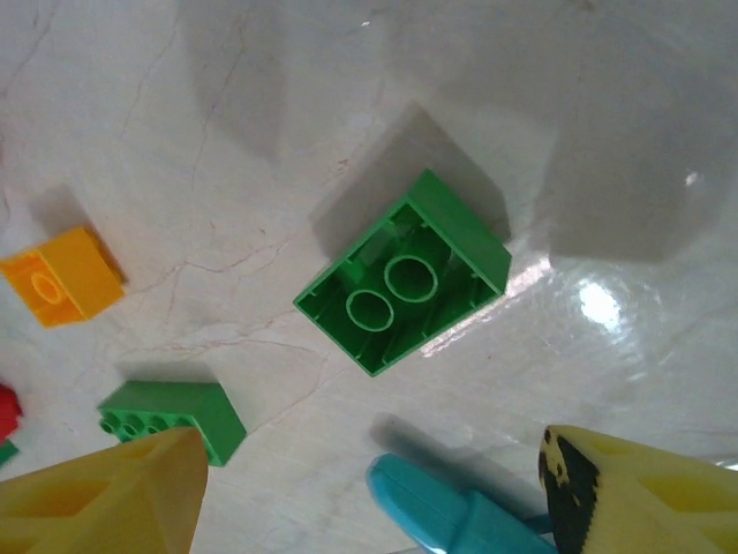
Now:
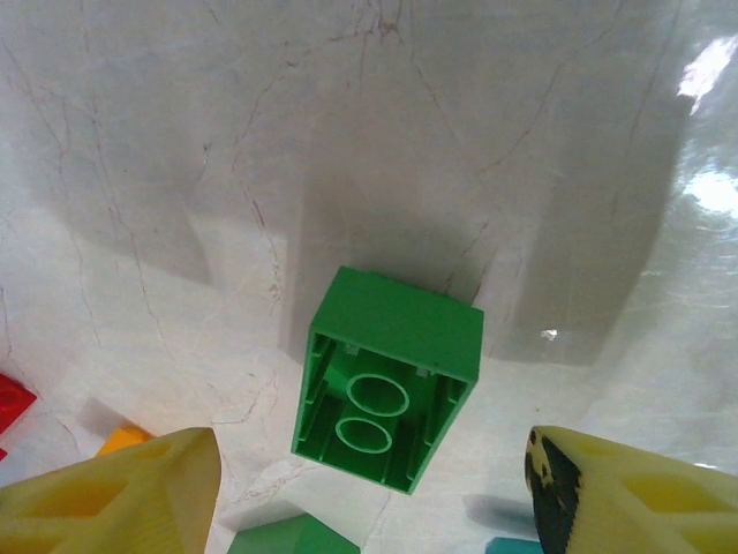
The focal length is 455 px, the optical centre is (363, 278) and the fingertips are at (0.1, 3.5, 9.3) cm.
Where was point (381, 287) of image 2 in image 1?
[452, 199]
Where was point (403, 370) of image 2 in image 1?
[442, 267]
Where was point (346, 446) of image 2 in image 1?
[346, 315]
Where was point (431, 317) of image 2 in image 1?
[481, 239]
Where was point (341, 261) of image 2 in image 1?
[425, 166]
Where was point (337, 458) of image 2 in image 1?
[327, 324]
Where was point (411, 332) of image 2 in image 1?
[468, 240]
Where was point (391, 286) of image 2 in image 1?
[458, 203]
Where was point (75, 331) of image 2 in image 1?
[102, 111]
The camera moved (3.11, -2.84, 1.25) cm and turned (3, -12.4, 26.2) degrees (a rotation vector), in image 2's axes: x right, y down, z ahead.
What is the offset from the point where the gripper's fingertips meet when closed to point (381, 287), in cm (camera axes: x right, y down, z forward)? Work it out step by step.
Same point in image 1: (452, 199)
Lens distortion: small
Corrected for the turn = (452, 199) rotated by (-3, 12.4, -26.2) degrees = (513, 163)
Disparity in x = 513 - 381 = 132 px
Pixels from centre = 513 - 363 = 150 px
Depth = (focal length · move right - pixels from centre · move ahead) / disparity = (455 · 3.11 - 150 · 1.25) / 132 = (1415.05 - 187.5) / 132 = 1227.55 / 132 = 9.3 cm
Right of the camera = (x - centre x) · depth / focal length = (381 - 363) · 9.3 / 455 = 0.4 cm
Down from the camera = (y - centre y) · depth / focal length = (287 - 278) · 9.3 / 455 = 0.2 cm
From the fingertips = (right, down, depth) - fingertips = (0.4, 0.2, 9.3) - (0.1, 3.5, 9.3) = (0.3, -3.3, 0.0) cm
Between the fingers? no
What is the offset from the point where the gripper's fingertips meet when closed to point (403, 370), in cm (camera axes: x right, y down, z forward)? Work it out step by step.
Same point in image 1: (442, 267)
Lens distortion: small
Corrected for the turn = (442, 267) rotated by (-3, 12.4, -26.2) degrees = (537, 231)
Disparity in y = 231 - 370 = -139 px
Pixels from centre = 231 - 278 = -47 px
Depth = (focal length · move down - pixels from centre · move ahead) / disparity = (455 · (-2.84) - (-47) · 1.25) / (-139) = (-1292.2 - (-58.75)) / (-139) = -1233.45 / (-139) = 8.9 cm
Right of the camera = (x - centre x) · depth / focal length = (403 - 363) · 8.9 / 455 = 0.8 cm
Down from the camera = (y - centre y) · depth / focal length = (370 - 278) · 8.9 / 455 = 1.8 cm
From the fingertips = (right, down, depth) - fingertips = (0.8, 1.8, 8.9) - (0.1, 3.5, 9.3) = (0.7, -1.7, -0.4) cm
Between the fingers? maybe
